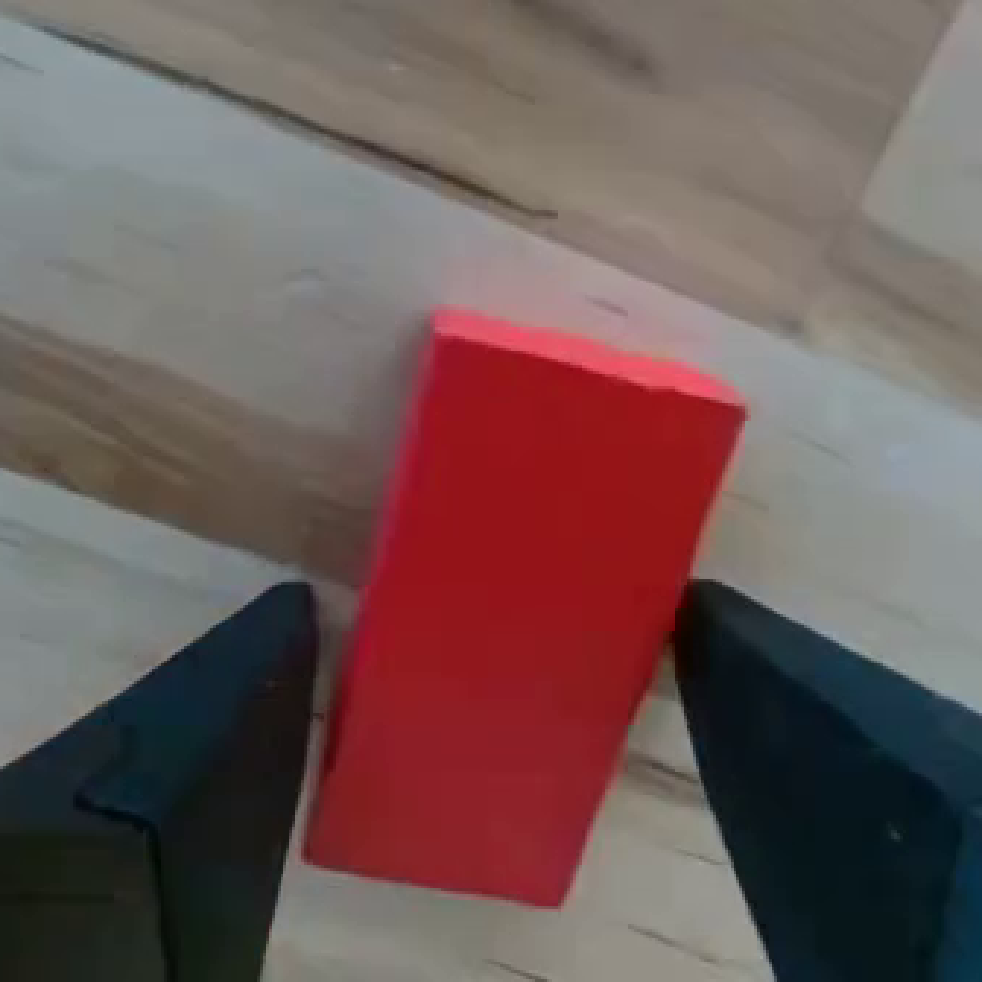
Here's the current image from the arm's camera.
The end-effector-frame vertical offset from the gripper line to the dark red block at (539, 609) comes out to 0.5 in up.
